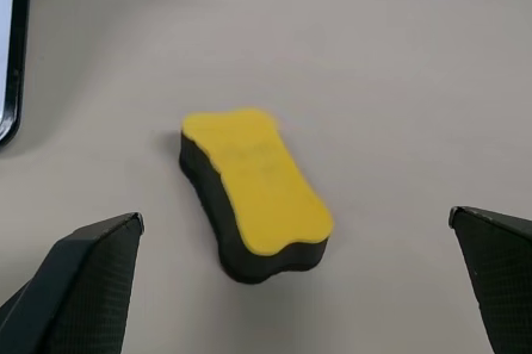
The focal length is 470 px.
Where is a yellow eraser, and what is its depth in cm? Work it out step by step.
Pixel: (268, 217)
Edge pixels: (206, 209), (298, 171)
Span in pixels = sqrt((298 - 206)**2 + (209 - 171)**2) = 100 px
Physical span ~ 3.5 cm
Depth = focal length * physical span / span in pixels = 470 * 3.5 / 100 = 16.4 cm
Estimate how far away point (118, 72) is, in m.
0.208
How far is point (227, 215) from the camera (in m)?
0.152
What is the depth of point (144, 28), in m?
0.236
